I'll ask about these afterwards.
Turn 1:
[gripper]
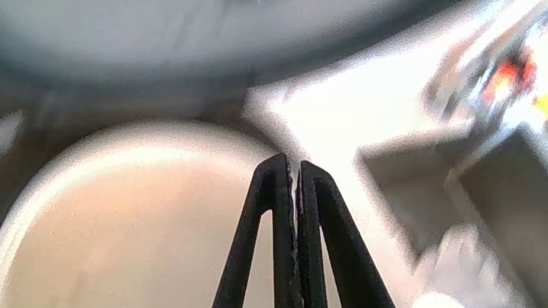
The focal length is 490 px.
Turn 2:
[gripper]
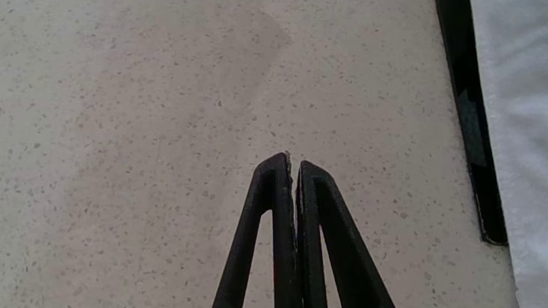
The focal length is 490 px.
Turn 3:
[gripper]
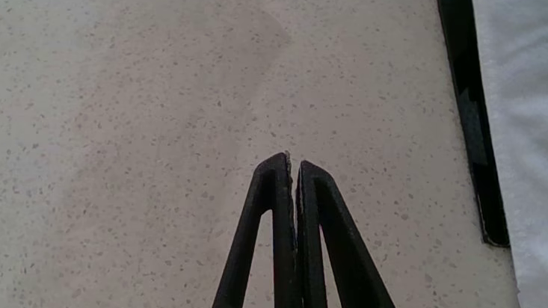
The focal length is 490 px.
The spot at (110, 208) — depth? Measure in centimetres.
about 28.8cm
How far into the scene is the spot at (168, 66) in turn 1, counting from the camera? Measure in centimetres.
about 25.7cm
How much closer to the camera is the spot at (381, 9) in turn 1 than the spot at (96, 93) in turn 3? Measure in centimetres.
5.1cm
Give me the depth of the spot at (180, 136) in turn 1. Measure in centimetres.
about 34.1cm
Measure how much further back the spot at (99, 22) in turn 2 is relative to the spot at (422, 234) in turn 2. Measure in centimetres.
about 8.7cm
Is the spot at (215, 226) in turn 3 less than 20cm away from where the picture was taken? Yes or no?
no
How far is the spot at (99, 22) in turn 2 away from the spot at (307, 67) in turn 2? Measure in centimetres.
about 16.5cm
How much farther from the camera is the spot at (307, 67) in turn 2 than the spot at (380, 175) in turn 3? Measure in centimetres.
4.9cm
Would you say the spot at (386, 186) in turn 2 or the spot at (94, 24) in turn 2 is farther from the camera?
the spot at (94, 24) in turn 2
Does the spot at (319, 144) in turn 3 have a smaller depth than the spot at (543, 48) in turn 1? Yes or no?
yes
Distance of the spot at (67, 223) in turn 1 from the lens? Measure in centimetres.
about 32.1cm
